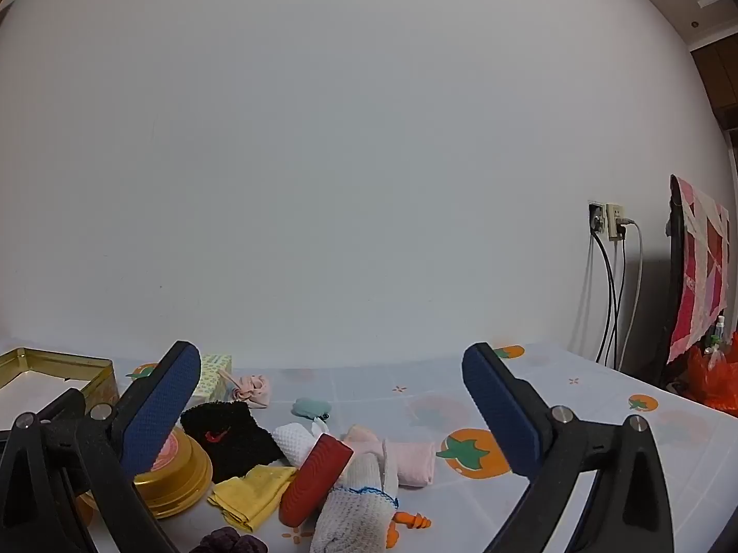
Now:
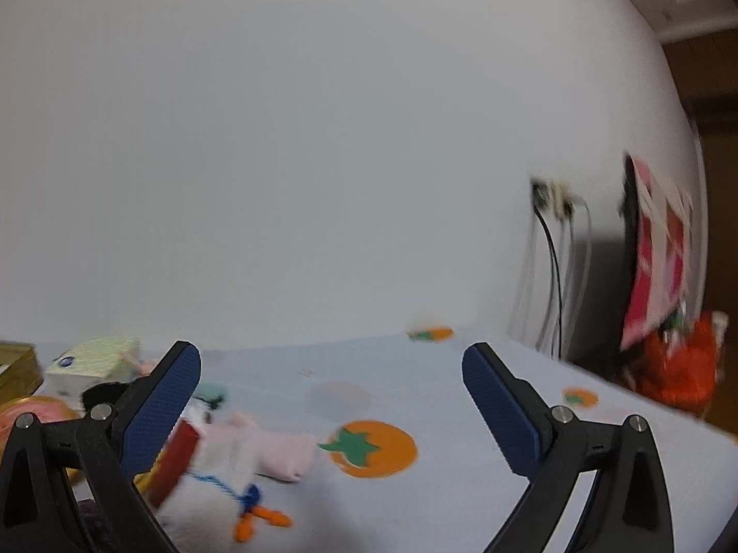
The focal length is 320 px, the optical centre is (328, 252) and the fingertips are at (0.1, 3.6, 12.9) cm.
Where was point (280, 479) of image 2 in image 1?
[411, 486]
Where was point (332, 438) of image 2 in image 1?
[443, 447]
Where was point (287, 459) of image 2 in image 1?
[421, 467]
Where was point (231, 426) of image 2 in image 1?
[355, 439]
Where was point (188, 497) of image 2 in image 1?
[349, 509]
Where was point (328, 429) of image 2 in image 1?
[438, 438]
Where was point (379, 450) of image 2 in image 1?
[488, 454]
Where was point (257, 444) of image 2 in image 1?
[395, 455]
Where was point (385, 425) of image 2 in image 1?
[486, 432]
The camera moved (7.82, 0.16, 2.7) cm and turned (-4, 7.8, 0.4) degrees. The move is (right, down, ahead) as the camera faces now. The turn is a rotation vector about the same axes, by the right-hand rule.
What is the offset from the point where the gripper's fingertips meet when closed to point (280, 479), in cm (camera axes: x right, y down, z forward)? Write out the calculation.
Same point in image 1: (411, 486)
Lens distortion: too large to triangulate
Depth ≈ 20.7 cm
Right of the camera ≈ -3.9 cm
Down from the camera ≈ 18.3 cm
Offset = (right, down, depth) - fingertips = (-3.9, 18.3, 20.7) - (0.1, 3.6, 12.9) = (-4.0, 14.7, 7.8) cm
Is that point where the fingertips would close? no
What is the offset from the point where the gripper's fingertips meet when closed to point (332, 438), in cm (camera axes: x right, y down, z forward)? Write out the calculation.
Same point in image 1: (443, 447)
Lens distortion: too large to triangulate
Depth ≈ 26.6 cm
Right of the camera ≈ 0.4 cm
Down from the camera ≈ 17.7 cm
Offset = (right, down, depth) - fingertips = (0.4, 17.7, 26.6) - (0.1, 3.6, 12.9) = (0.3, 14.1, 13.7) cm
Is that point where the fingertips would close? no
